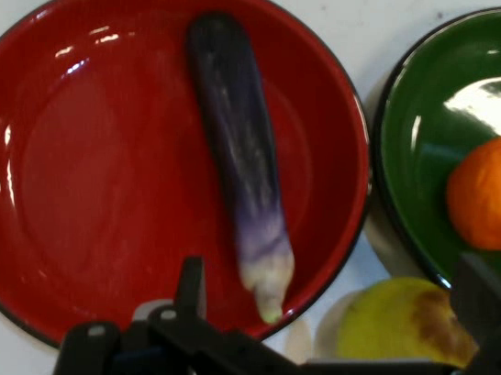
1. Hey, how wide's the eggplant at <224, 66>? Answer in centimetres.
3.2 cm
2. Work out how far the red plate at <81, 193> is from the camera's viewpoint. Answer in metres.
0.337 m
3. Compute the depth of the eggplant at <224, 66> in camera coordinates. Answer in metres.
0.331 m
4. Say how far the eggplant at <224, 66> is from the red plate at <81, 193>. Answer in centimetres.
11.5 cm
